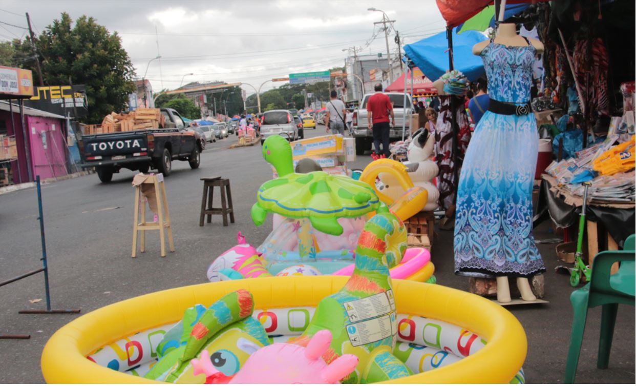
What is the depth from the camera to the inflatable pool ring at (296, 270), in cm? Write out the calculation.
Opposite edges: (276, 274), (321, 273)
Physical size across the line of sight ≈ 33.1 cm
Size in pixels = sqrt((321 - 276)^2 + (274 - 273)^2) = 45 px
Focal length ≈ 620 px
Depth = focal length * physical size / size in pixels = 620 * 33.1 / 45 = 456.0 cm
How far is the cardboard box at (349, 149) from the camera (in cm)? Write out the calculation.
Opposite edges: (349, 137), (350, 162)
Physical size across the line of sight ≈ 32.2 cm
Size in pixels = sqrt((350 - 349)^2 + (162 - 137)^2) = 25 px
Depth = focal length * physical size / size in pixels = 620 * 32.2 / 25 = 798.6 cm
